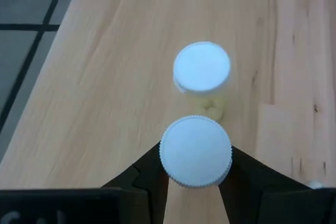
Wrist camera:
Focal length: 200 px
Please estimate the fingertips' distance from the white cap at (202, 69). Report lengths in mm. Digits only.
44
